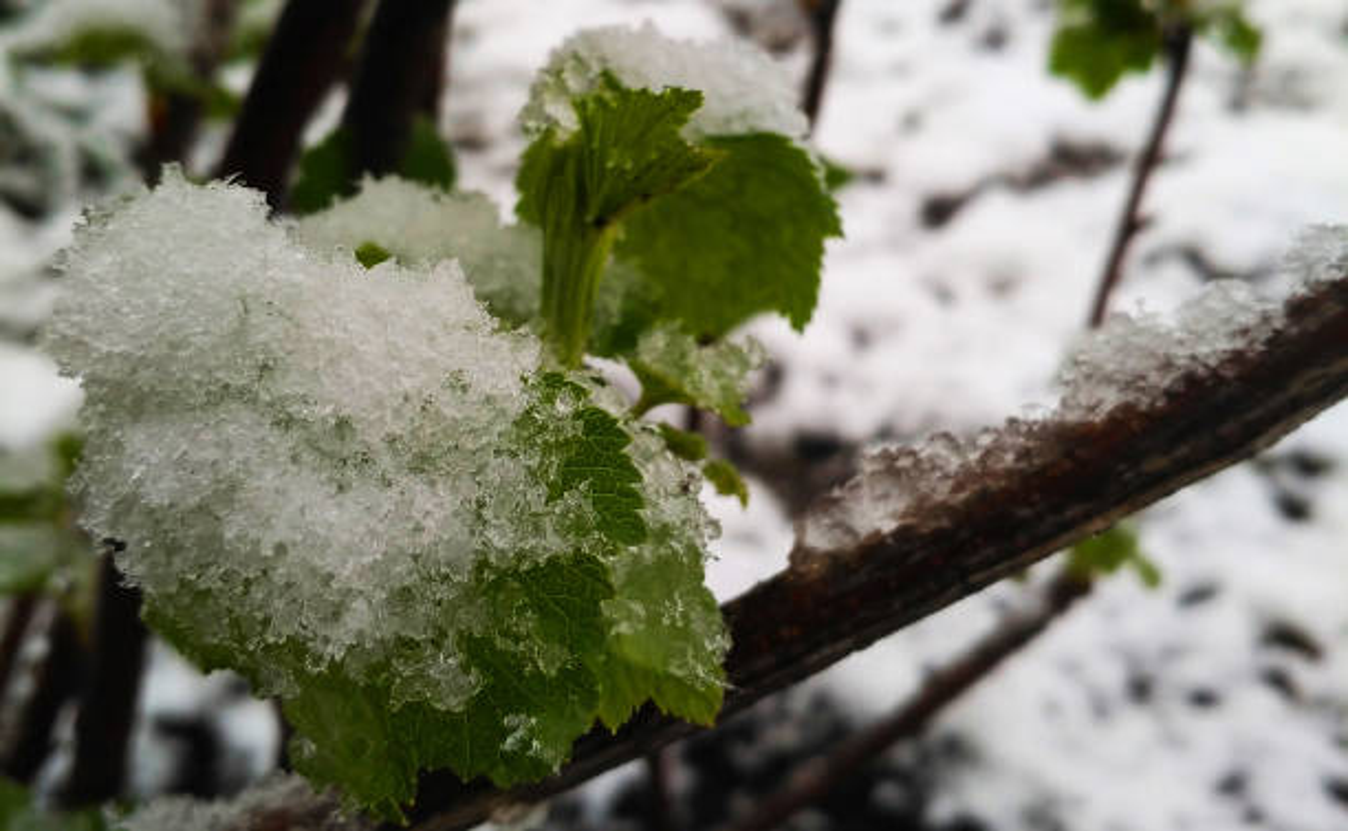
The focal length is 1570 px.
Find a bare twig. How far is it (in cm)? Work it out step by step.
Position in the image: (1146, 166)
Endpoints: (1095, 325), (1188, 25)
Size in the image = sqrt((1188 - 1095)^2 + (325 - 25)^2) = 314 px
Real size: about 4.5 cm
Depth = focal length * real size / size in the image = 1570 * 4.5 / 314 = 22.5 cm
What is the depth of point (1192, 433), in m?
0.112
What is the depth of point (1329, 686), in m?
0.278
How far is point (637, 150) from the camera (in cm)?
11.0
